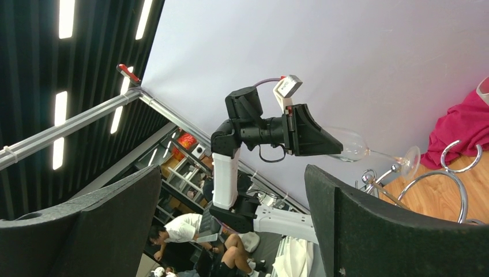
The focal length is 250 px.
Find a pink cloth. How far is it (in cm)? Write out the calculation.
Pixel: (462, 125)
Opposite edges: (441, 117), (471, 156)
Apparent span = √((471 - 441)² + (156 - 117)²) = 49 px
Real span ≈ 12.8 cm
Depth = focal length · real span / apparent span = 250 · 12.8 / 49 = 65.3 cm
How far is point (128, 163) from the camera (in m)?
4.42
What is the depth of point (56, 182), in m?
3.15
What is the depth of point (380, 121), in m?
0.76
